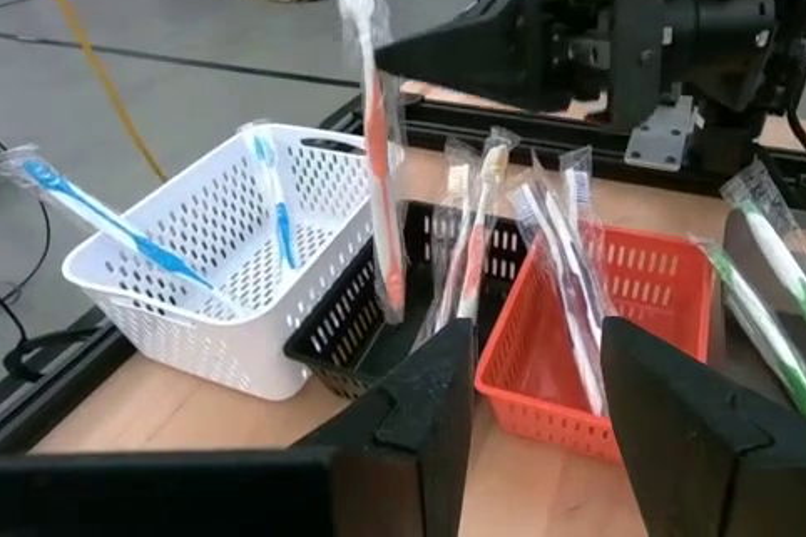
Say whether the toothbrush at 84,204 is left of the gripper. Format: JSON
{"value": true}
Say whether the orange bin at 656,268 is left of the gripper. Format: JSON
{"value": false}
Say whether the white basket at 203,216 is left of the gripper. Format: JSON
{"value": true}
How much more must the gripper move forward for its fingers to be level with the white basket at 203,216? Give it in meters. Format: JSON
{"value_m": 0.288}
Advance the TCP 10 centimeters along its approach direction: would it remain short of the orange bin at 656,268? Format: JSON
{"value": true}
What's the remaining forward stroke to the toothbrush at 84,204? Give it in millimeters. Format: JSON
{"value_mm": 220}
